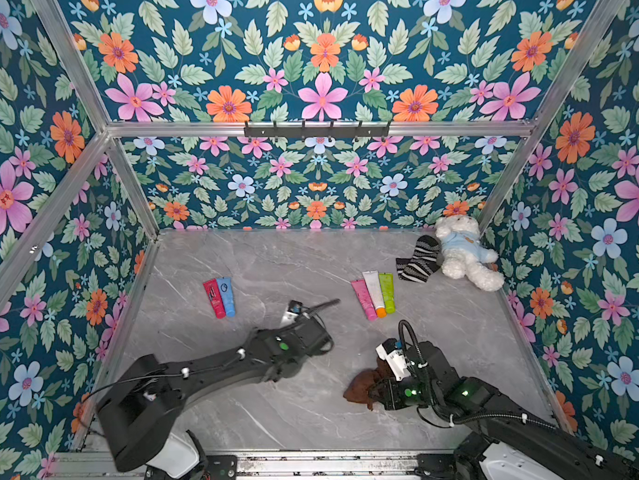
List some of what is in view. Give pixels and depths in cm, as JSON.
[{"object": "green Curaprox toothpaste tube", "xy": [386, 279], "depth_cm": 108.2}, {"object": "white tube orange cap", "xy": [373, 282], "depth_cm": 106.2}, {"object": "striped black white sock", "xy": [427, 258], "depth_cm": 111.8}, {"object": "white teddy bear", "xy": [464, 255], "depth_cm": 104.6}]
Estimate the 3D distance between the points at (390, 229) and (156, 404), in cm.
102.4
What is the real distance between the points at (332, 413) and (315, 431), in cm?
5.8
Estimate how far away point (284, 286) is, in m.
1.08
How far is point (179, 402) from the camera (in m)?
0.43
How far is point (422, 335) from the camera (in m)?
0.96
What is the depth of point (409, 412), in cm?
83.8
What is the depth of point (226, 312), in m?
0.99
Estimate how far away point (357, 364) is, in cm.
91.6
